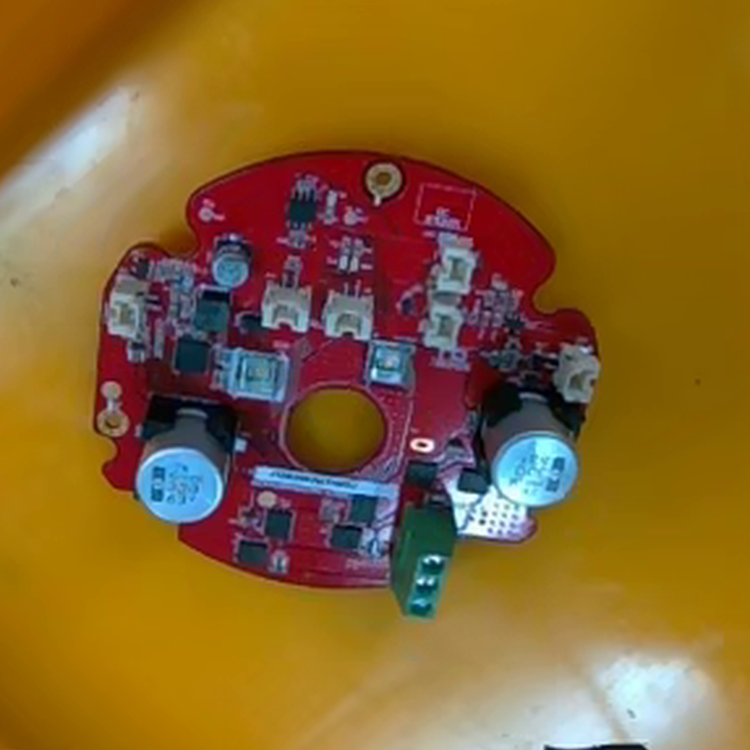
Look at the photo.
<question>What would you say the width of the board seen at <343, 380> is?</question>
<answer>8.7 cm</answer>
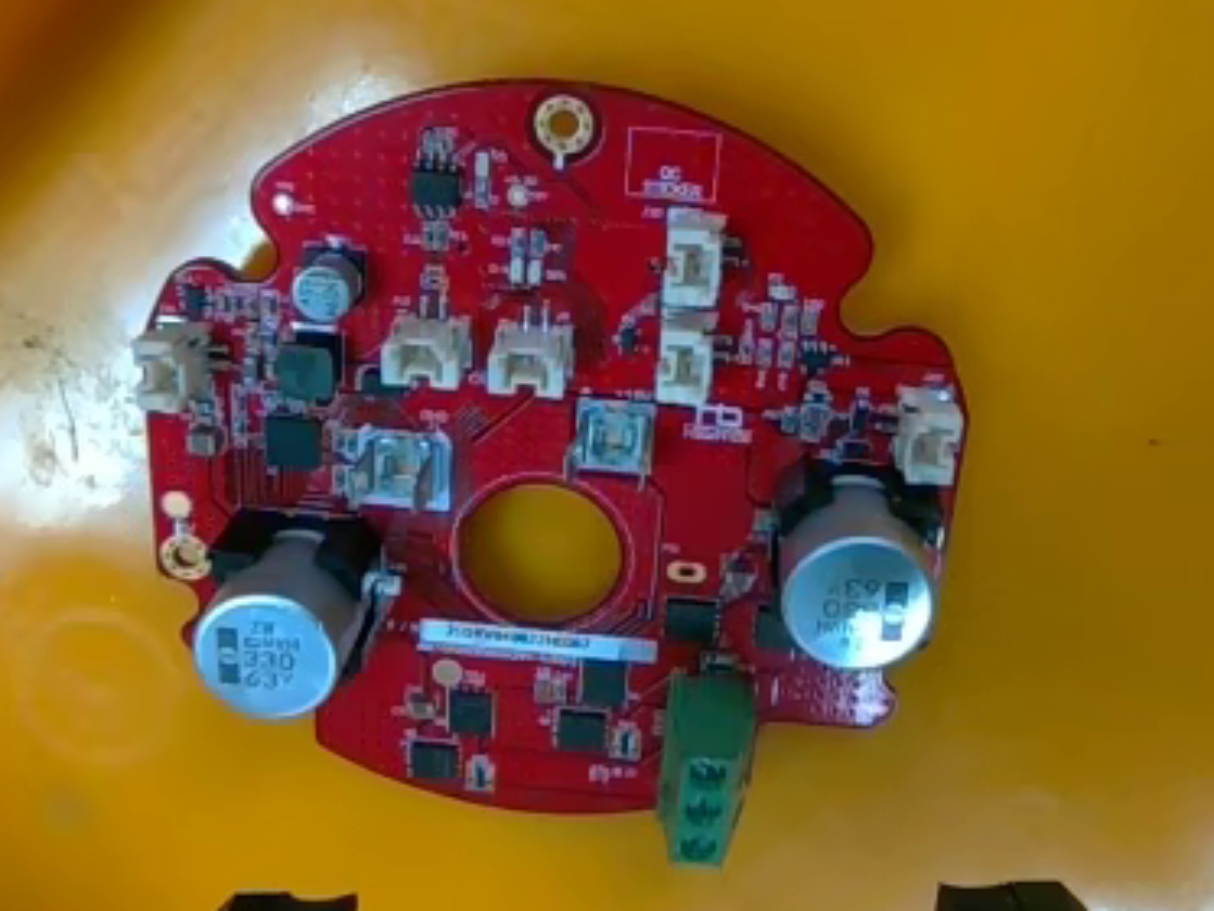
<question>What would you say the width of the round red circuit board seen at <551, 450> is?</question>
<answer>8.9 cm</answer>
